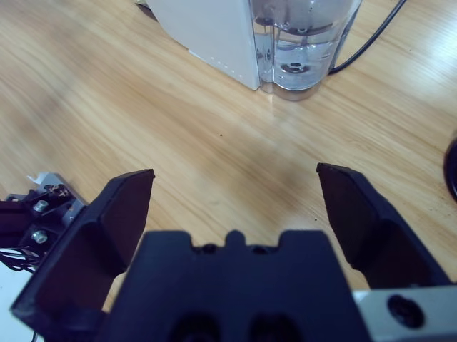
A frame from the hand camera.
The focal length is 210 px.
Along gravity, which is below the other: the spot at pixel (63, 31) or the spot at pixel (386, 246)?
the spot at pixel (63, 31)
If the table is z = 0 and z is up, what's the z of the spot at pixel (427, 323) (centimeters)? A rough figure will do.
22 centimetres
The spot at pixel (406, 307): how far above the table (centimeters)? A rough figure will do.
21 centimetres
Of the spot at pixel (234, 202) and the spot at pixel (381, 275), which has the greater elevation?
the spot at pixel (381, 275)
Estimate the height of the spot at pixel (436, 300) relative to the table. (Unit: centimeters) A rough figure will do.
21 centimetres
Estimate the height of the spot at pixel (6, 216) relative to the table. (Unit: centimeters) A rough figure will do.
7 centimetres
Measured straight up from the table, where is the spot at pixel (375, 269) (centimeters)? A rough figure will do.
18 centimetres
